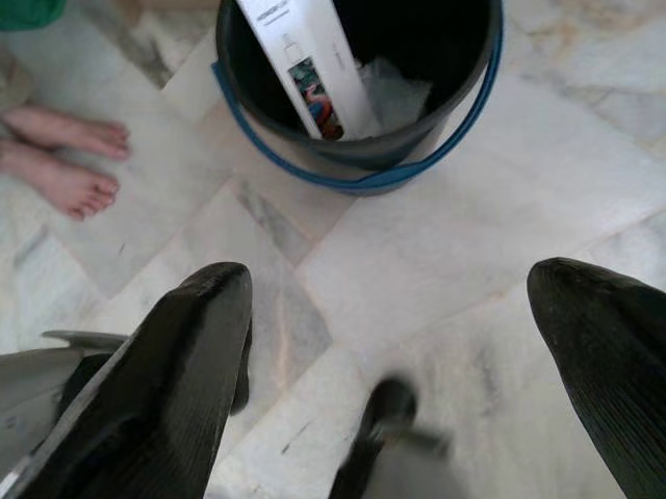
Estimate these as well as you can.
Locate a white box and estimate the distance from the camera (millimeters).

(303, 69), 519 mm

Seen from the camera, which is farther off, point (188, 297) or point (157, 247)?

point (157, 247)

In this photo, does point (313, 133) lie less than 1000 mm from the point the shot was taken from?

yes

